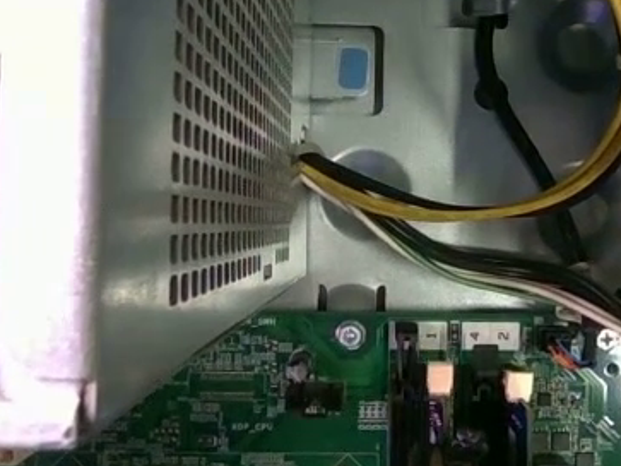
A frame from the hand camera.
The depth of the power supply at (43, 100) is 0.052 m.
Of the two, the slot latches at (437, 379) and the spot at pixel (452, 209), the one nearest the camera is the spot at pixel (452, 209).
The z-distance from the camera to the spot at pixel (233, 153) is 0.101 m.
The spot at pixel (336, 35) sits 0.202 m from the camera.
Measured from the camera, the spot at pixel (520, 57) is 0.197 m away.
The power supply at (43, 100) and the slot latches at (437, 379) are 0.152 m apart.
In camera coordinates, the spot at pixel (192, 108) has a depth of 0.078 m.
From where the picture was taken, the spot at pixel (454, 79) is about 0.199 m away.
